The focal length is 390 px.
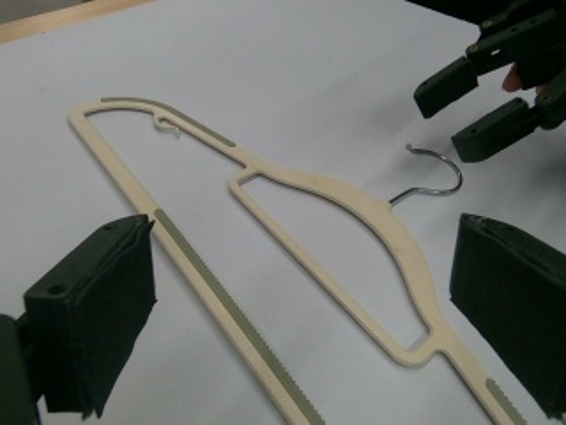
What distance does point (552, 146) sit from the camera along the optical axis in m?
0.317

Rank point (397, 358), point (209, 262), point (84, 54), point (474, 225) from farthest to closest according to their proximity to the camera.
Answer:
point (84, 54) > point (209, 262) > point (397, 358) > point (474, 225)

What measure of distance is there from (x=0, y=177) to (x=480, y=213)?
31.4 cm

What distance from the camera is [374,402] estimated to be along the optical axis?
17.2 centimetres

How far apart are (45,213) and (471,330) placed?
9.74 inches

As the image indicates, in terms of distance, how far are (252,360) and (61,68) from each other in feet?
1.018

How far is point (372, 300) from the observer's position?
0.677 ft

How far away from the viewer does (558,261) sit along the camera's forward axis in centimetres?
7.5

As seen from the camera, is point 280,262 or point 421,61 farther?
point 421,61

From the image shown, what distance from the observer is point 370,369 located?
0.182 meters

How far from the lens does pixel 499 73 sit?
39.4 cm

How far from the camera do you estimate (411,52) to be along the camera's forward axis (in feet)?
1.342

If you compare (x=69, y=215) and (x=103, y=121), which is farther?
(x=103, y=121)

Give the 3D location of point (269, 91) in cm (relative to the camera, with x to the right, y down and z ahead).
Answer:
(-1.2, -10.6, 33.5)

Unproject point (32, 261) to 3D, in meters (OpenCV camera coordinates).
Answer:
(-0.136, 0.026, 0.200)

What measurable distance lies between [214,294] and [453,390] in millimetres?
121

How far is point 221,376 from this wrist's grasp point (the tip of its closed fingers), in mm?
93

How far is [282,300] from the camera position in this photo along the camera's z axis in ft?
0.659

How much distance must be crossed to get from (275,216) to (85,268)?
172 mm

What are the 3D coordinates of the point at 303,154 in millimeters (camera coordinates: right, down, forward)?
(14, -42, 281)

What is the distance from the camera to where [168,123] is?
291mm

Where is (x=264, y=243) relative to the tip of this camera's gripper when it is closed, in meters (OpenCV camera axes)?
(-0.014, 0.011, 0.110)

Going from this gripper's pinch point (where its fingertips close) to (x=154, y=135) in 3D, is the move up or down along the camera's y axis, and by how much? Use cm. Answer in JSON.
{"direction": "up", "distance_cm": 6.5}

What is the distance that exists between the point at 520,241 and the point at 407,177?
199mm

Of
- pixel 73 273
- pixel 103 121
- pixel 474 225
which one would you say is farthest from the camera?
pixel 103 121

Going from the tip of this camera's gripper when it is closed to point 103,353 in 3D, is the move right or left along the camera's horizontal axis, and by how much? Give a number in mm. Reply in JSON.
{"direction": "left", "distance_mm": 37}

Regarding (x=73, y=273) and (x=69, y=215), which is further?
(x=69, y=215)
